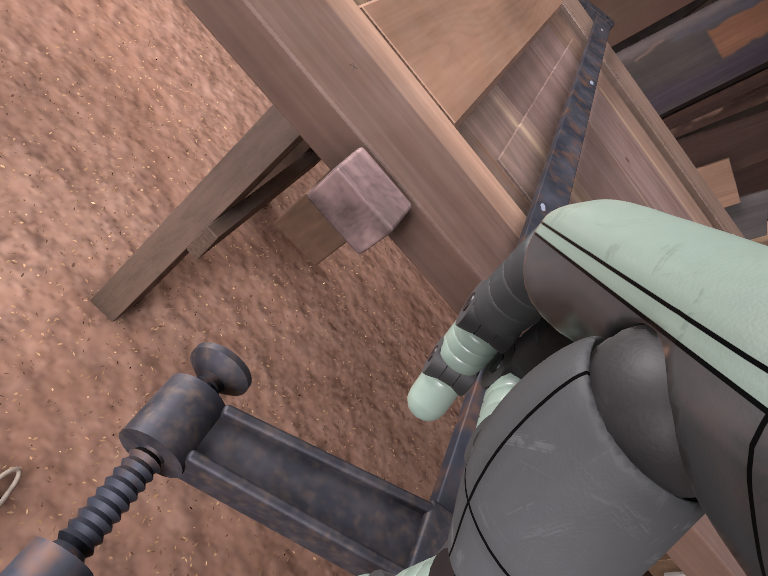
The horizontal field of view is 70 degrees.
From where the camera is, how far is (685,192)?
93.2 centimetres

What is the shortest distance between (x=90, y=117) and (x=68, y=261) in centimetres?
31.3

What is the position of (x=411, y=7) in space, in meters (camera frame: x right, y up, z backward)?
(0.024, 0.240, -0.465)

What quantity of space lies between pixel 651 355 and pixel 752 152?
1.874m

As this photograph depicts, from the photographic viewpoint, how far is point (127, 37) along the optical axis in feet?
3.819

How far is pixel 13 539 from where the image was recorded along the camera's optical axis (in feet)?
2.282

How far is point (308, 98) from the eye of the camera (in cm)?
33.4

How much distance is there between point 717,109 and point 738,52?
16.4cm

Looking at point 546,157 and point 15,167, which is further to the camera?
point 15,167

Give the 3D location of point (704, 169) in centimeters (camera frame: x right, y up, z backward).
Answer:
(95.0, 35.1, -161.2)

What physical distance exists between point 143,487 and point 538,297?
14.9 centimetres

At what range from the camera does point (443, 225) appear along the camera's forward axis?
354mm

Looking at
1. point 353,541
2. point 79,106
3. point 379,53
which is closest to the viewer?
point 353,541

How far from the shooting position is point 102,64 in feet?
3.583

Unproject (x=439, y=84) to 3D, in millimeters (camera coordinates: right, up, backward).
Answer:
(45, 164, -438)

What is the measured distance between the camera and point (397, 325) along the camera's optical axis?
135.1cm

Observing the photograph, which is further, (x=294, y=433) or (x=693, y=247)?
(x=294, y=433)

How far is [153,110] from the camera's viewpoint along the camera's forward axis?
44.44 inches

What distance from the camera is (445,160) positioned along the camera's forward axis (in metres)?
0.392

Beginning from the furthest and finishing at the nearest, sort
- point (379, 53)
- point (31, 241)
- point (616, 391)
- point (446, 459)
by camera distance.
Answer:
point (31, 241) → point (379, 53) → point (446, 459) → point (616, 391)

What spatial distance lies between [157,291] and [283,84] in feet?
2.395

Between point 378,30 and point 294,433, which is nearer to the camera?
point 378,30

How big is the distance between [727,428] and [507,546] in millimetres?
44
